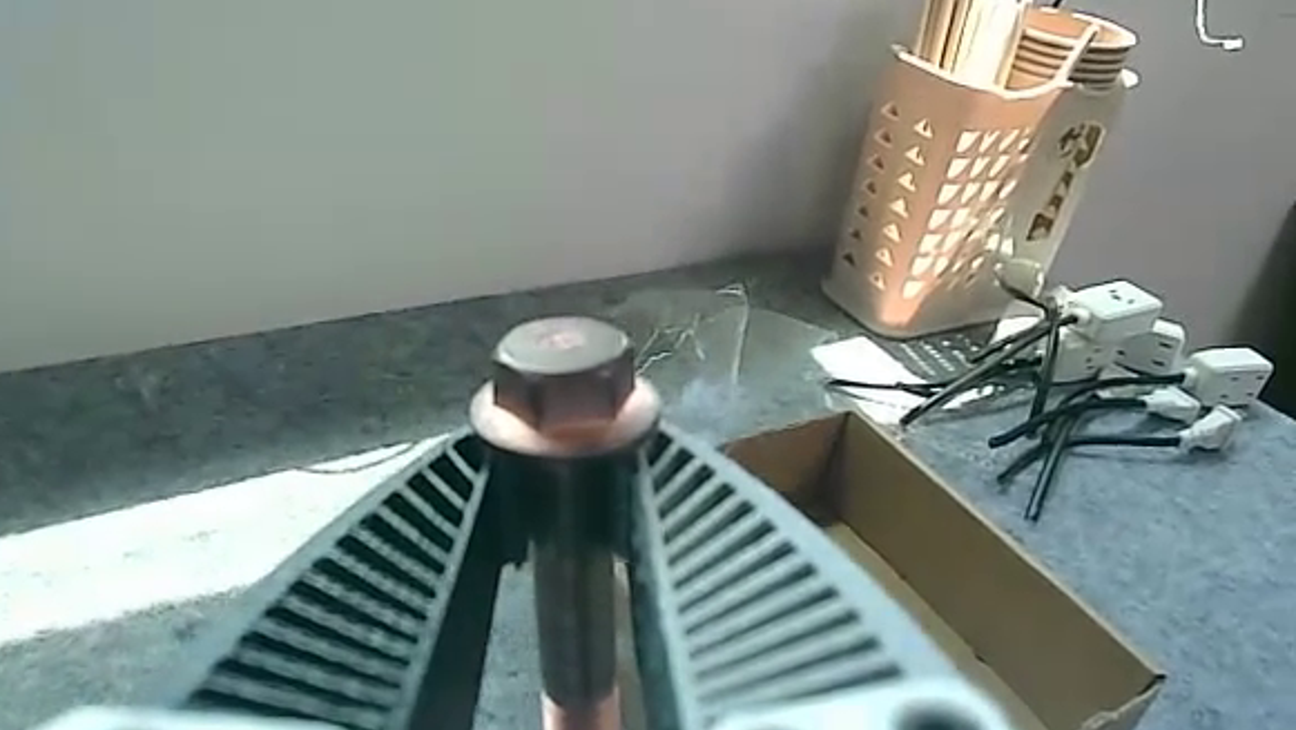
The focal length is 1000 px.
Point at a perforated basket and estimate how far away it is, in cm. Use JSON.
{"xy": [946, 148], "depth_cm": 55.0}
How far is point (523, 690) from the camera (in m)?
0.347
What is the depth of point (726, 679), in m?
0.085
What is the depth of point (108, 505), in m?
0.395
